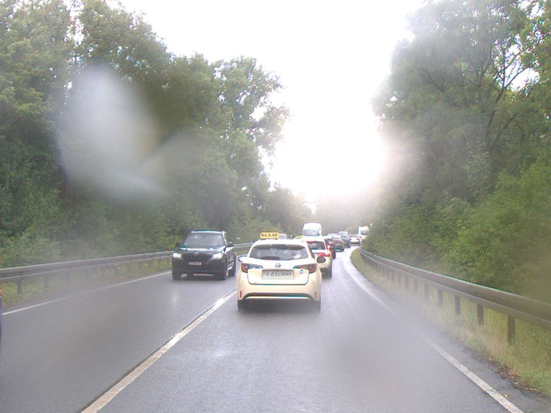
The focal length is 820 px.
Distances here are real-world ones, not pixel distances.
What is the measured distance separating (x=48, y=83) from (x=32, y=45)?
7.37 ft

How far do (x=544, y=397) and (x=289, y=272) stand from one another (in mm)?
8531

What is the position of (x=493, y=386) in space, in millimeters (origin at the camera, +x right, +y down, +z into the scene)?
(2272, 1785, 8362)

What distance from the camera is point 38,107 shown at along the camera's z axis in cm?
3086

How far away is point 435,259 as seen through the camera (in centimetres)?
3097

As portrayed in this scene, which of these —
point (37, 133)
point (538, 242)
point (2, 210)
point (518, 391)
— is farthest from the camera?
point (37, 133)

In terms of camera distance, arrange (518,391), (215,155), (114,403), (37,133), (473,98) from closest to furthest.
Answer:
(114,403), (518,391), (37,133), (473,98), (215,155)

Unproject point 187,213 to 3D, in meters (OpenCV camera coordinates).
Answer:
(-6.38, 0.51, 59.74)

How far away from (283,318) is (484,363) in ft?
20.2

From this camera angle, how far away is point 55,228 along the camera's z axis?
29792mm

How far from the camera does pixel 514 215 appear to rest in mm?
21694

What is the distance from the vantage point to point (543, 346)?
38.1 feet

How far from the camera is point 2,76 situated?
29.4 meters

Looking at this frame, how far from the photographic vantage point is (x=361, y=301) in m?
19.8

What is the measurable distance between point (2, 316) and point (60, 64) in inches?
1016

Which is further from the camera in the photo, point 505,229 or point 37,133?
point 37,133

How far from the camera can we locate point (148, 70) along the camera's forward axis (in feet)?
133

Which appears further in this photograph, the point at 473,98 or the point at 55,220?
the point at 473,98

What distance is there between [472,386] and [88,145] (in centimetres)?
2881

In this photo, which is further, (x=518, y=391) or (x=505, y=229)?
(x=505, y=229)

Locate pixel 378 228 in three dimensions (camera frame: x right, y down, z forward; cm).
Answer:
(728, 152, 5733)

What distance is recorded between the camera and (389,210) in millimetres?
56902

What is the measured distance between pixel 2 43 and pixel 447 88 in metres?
19.7
